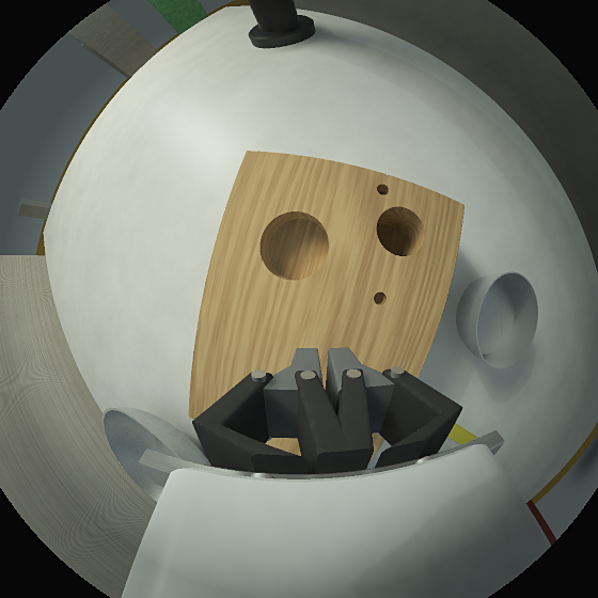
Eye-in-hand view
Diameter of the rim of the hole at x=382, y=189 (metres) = 0.007
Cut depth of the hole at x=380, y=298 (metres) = 0.008
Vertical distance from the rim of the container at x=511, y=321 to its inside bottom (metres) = 0.028
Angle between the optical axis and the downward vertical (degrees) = 12
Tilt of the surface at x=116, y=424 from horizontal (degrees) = 60
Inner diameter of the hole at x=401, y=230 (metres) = 0.028
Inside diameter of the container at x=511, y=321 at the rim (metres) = 0.067
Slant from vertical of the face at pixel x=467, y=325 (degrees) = 4
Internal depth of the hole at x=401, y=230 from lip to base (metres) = 0.043
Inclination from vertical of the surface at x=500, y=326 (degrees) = 90
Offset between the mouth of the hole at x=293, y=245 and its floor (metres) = 0.015
